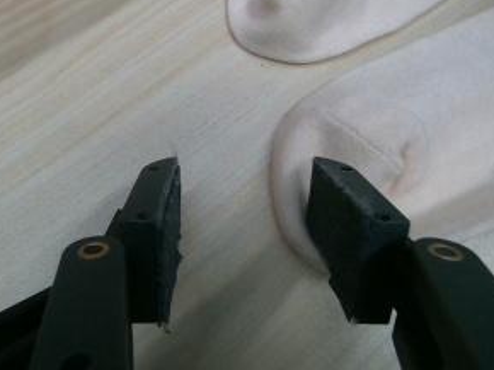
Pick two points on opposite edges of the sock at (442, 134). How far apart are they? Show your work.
Actual size ≈ 7.0 cm
Edges: (404, 49), (486, 229)
Size in pixels = √((486 - 404)² + (229 - 49)²) = 198 px
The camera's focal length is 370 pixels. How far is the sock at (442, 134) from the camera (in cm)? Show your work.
Distance = focal length · actual size / size in pixels = 370 · 7.0 / 198 = 13.1 cm
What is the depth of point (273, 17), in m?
0.14
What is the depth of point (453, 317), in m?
0.05
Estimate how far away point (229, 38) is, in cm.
14.0
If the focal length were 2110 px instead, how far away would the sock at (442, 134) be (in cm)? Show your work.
Distance = focal length · actual size / size in pixels = 2110 · 7.0 / 198 = 74.6 cm
